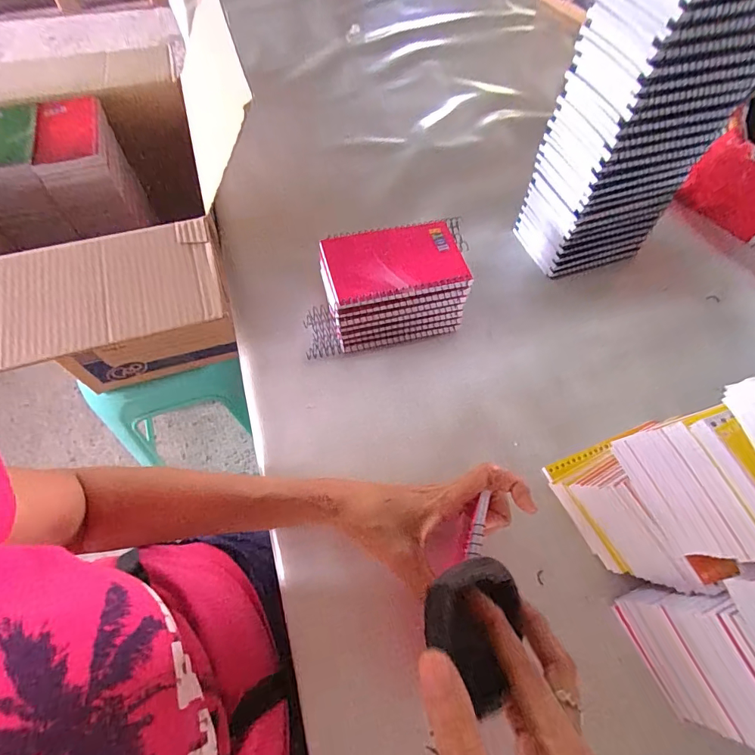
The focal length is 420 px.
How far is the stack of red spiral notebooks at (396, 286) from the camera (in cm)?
44.0
